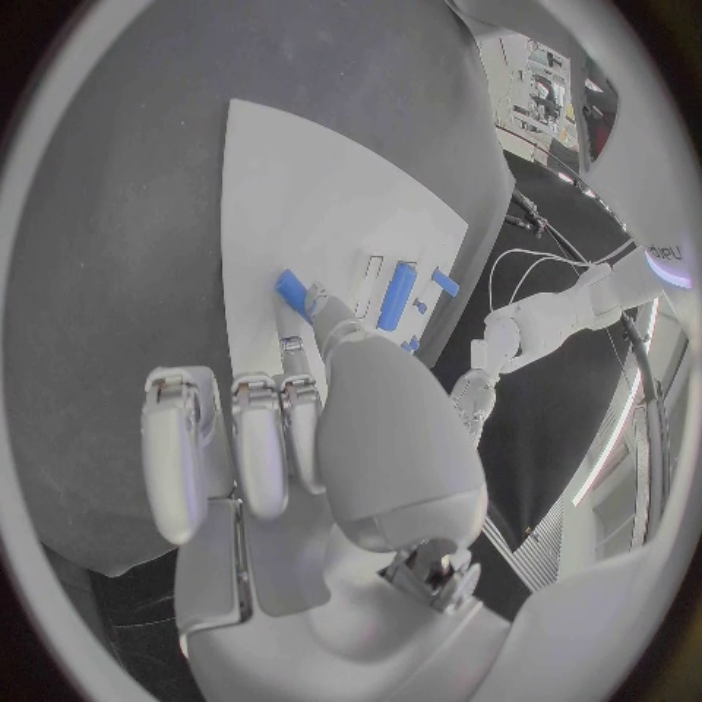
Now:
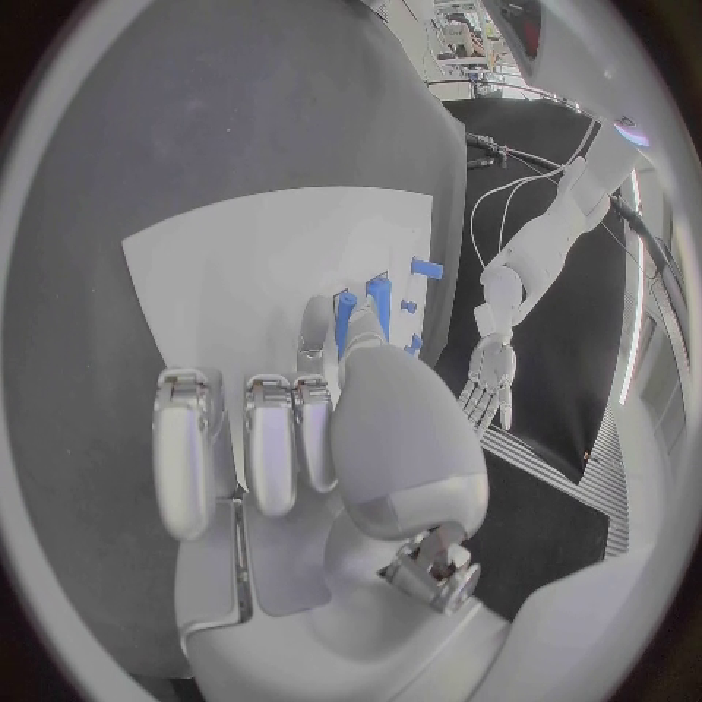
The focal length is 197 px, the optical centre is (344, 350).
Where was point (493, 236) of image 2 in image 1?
[508, 288]
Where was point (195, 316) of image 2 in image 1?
[262, 204]
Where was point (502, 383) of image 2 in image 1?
[476, 416]
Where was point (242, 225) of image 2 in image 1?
[325, 155]
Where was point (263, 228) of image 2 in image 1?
[340, 168]
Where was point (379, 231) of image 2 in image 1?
[419, 227]
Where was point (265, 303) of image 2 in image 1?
[319, 229]
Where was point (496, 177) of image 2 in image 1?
[528, 241]
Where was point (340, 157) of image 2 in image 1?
[412, 148]
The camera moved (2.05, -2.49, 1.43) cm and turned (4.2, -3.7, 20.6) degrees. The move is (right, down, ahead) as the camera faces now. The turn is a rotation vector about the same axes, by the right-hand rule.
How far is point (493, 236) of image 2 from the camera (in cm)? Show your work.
Same point in image 1: (508, 288)
Lens distortion: too large to triangulate
Depth: about 60.4 cm
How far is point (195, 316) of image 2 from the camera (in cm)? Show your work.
Same point in image 1: (262, 204)
Lens distortion: too large to triangulate
Depth: about 8.7 cm
